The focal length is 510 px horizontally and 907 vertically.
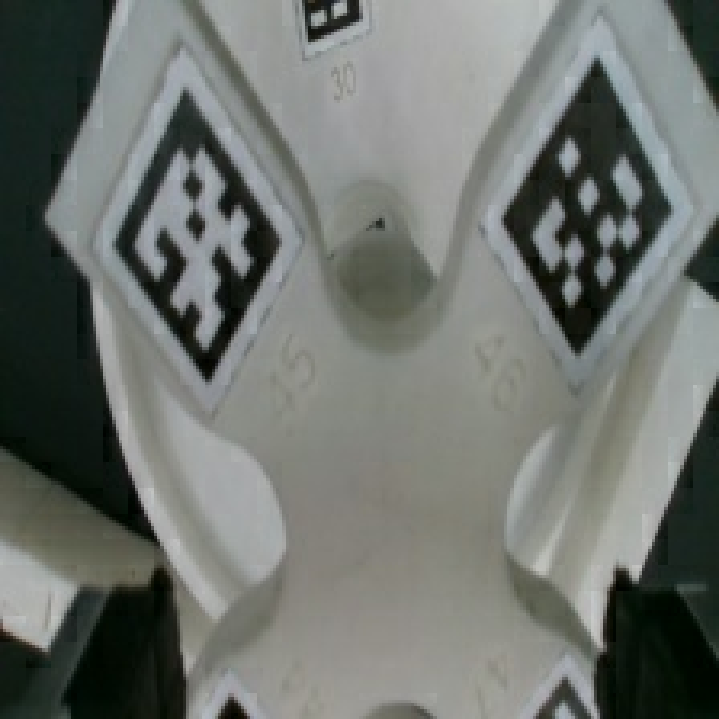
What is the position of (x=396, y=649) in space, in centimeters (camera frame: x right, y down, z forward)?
(0.6, 3.3, 9.9)

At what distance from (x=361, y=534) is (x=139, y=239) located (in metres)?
0.049

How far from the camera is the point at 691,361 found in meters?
0.189

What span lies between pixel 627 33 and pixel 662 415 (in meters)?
0.140

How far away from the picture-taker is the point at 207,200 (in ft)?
0.275

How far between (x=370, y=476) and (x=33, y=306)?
0.568ft

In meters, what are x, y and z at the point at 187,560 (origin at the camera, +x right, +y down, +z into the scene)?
(-0.072, 0.048, 0.209)

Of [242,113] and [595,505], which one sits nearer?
[242,113]

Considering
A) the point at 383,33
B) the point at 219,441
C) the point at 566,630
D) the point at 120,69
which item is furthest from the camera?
the point at 219,441

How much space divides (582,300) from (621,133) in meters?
0.016

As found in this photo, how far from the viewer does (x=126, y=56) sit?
80 millimetres

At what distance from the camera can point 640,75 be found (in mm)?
81

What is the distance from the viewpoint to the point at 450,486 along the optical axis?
0.094 metres

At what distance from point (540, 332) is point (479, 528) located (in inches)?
0.92

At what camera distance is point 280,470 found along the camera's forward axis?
0.092 meters

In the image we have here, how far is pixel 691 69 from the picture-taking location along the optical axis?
3.18 inches

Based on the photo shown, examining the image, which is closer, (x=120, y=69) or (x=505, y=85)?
(x=120, y=69)

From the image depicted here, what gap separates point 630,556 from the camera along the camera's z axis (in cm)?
20.1

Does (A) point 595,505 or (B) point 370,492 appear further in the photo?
(A) point 595,505

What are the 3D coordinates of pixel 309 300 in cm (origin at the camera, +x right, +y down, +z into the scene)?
(-0.9, -0.5, 8.7)

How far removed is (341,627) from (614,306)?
59 millimetres

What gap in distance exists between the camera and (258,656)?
99 mm

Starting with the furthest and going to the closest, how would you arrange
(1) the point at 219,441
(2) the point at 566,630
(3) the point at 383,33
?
(1) the point at 219,441, (3) the point at 383,33, (2) the point at 566,630
